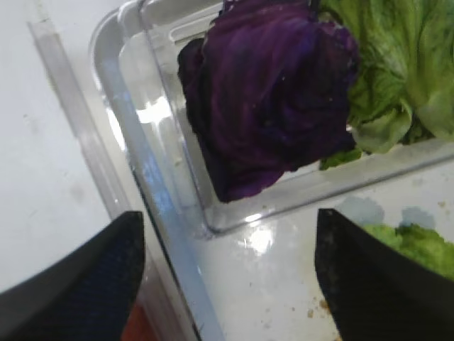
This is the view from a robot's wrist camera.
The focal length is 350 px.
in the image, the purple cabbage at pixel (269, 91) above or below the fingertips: above
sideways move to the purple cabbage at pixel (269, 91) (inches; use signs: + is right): +1
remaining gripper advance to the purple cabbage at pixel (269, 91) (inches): 3
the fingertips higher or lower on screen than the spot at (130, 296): higher
